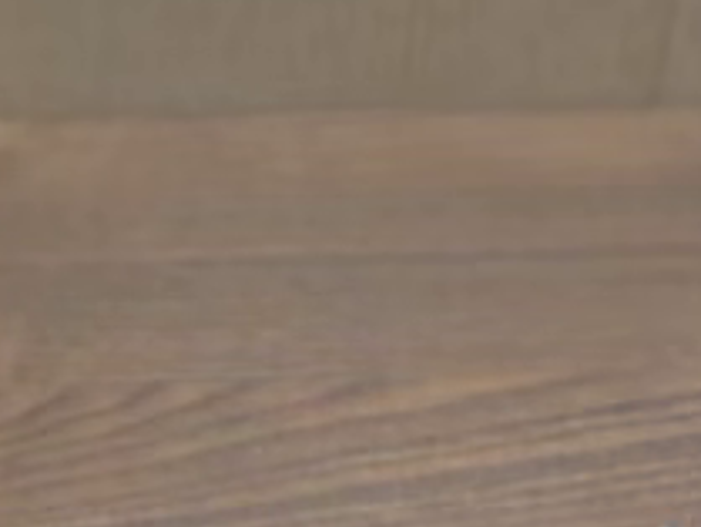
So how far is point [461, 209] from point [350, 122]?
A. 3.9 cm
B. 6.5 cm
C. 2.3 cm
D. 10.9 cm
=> D. 10.9 cm
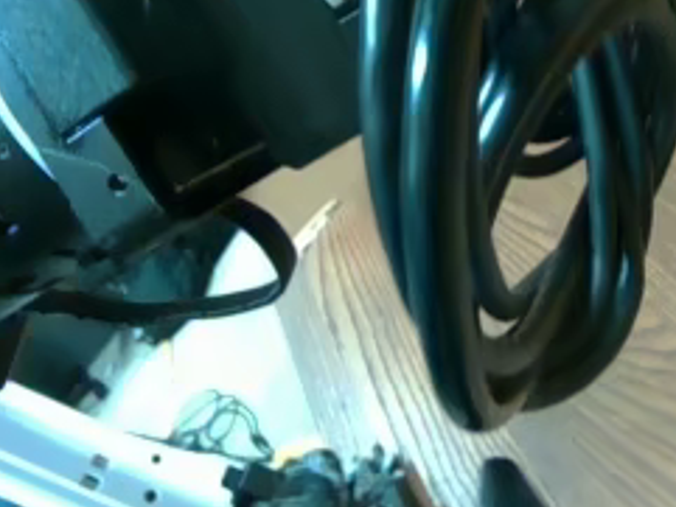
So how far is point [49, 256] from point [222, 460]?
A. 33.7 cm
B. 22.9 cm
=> A. 33.7 cm
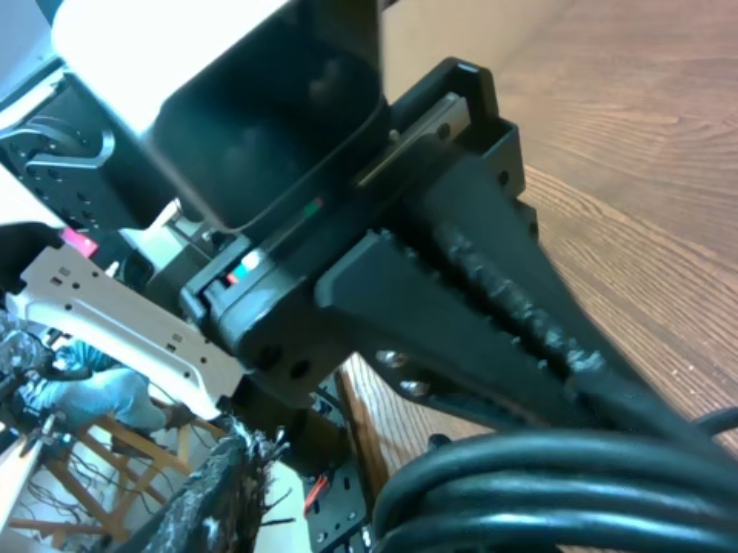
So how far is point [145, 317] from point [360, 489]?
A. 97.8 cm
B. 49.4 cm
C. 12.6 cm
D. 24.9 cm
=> D. 24.9 cm
